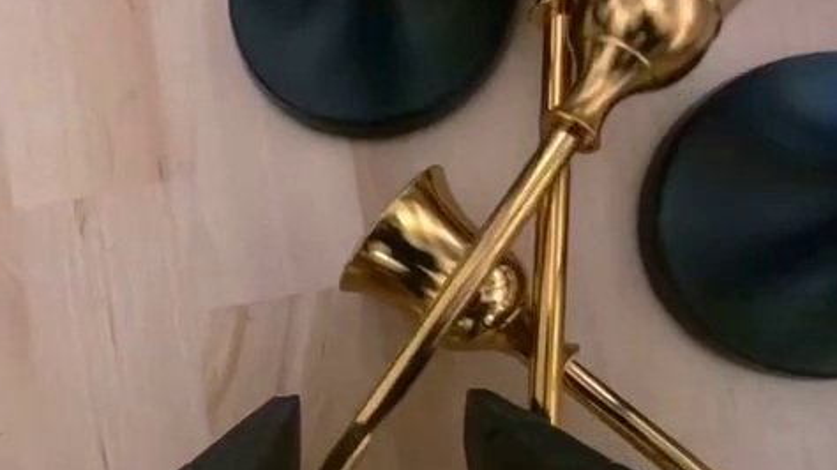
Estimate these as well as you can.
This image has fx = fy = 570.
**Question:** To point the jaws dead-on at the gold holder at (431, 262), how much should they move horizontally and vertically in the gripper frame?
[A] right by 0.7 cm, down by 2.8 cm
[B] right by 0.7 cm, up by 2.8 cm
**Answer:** [B] right by 0.7 cm, up by 2.8 cm

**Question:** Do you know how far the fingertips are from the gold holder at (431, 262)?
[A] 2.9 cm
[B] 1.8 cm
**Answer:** [A] 2.9 cm

